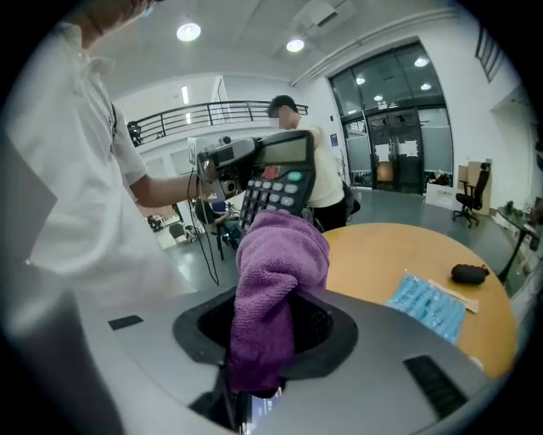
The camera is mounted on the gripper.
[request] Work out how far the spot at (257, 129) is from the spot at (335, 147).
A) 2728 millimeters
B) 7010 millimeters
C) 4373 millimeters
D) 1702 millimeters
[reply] A)
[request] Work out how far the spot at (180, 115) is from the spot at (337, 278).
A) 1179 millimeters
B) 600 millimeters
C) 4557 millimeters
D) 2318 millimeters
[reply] C)
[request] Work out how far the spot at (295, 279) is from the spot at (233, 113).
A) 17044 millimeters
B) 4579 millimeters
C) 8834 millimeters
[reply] B)
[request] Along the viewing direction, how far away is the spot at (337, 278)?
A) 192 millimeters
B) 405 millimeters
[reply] B)
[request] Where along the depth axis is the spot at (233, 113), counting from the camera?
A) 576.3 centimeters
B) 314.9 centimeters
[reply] B)
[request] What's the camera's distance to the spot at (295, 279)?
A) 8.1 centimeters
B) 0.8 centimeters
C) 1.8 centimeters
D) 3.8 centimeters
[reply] A)
